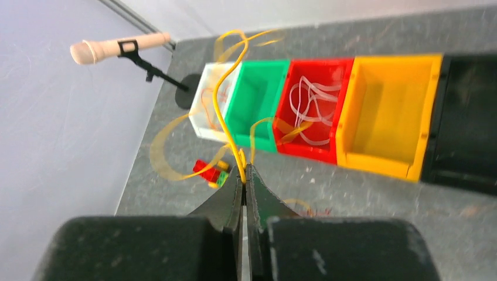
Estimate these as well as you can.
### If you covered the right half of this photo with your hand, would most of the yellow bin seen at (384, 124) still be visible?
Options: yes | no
no

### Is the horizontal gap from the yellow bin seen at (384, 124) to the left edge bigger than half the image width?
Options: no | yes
yes

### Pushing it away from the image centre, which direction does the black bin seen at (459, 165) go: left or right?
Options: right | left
right

